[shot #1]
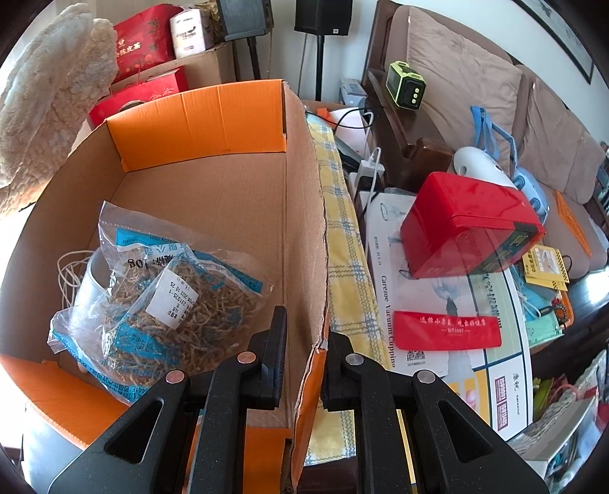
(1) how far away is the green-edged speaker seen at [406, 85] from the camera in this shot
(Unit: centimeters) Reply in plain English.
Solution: The green-edged speaker seen at [406, 85] sits 36.2cm from the camera.
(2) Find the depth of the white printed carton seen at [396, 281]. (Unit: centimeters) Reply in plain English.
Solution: The z-distance from the camera to the white printed carton seen at [396, 281] is 26.9cm.
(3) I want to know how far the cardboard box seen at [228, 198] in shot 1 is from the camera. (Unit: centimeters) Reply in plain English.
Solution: The distance from the camera to the cardboard box seen at [228, 198] in shot 1 is 22.5cm.
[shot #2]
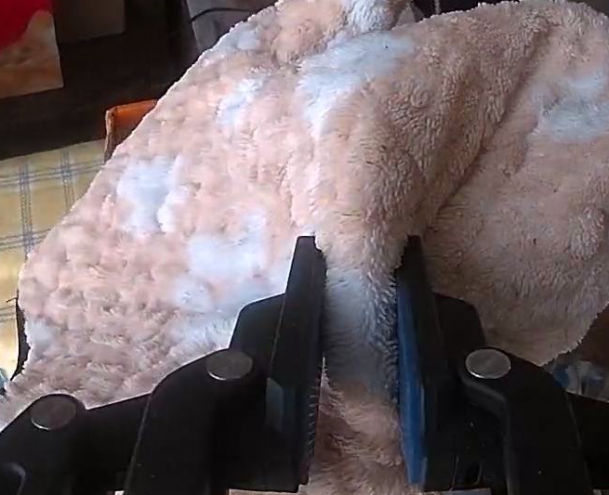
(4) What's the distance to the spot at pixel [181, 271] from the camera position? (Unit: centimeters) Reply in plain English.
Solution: The distance from the camera to the spot at pixel [181, 271] is 14.5cm.
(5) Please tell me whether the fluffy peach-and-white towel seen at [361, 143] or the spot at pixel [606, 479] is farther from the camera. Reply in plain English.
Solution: In terms of distance to the camera, between the fluffy peach-and-white towel seen at [361, 143] and the spot at pixel [606, 479] the larger belongs to the fluffy peach-and-white towel seen at [361, 143].
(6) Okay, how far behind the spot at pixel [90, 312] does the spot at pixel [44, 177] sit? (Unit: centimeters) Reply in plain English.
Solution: The camera's distance to the spot at pixel [44, 177] is greater than its distance to the spot at pixel [90, 312] by 20.2cm.
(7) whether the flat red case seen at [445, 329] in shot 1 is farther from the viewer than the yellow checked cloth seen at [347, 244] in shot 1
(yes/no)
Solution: yes
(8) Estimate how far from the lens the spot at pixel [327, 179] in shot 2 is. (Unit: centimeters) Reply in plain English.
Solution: The camera is separated from the spot at pixel [327, 179] in shot 2 by 11.9cm.
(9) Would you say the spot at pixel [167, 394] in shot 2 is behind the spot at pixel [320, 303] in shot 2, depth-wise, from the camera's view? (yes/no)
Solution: no
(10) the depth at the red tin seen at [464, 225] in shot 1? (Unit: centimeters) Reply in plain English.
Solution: Judging by eye, the red tin seen at [464, 225] in shot 1 is 18.3cm from the camera.
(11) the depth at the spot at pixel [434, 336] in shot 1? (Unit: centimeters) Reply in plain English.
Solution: The depth of the spot at pixel [434, 336] in shot 1 is 22.6cm.
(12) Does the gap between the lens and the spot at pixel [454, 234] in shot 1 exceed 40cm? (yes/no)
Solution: no
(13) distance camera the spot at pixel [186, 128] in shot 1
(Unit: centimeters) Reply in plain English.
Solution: The spot at pixel [186, 128] in shot 1 has a depth from the camera of 22.4cm.
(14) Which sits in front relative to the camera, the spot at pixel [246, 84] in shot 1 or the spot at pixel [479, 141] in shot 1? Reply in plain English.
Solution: The spot at pixel [246, 84] in shot 1 and the spot at pixel [479, 141] in shot 1 differ in depth, and the closer of them is the spot at pixel [246, 84] in shot 1.
